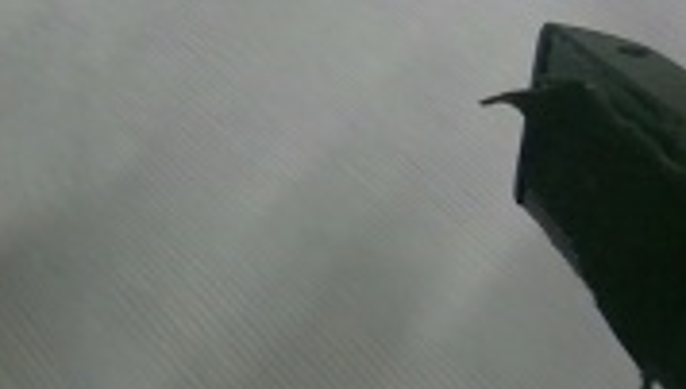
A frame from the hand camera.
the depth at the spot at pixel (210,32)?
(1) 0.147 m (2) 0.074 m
1
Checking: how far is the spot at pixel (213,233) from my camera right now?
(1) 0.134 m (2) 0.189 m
1
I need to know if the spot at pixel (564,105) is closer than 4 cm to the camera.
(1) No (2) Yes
1
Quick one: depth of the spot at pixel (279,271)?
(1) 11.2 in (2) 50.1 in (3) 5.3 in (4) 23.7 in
3
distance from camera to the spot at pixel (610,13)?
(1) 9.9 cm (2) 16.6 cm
2
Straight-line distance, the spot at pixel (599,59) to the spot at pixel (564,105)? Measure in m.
0.007 m
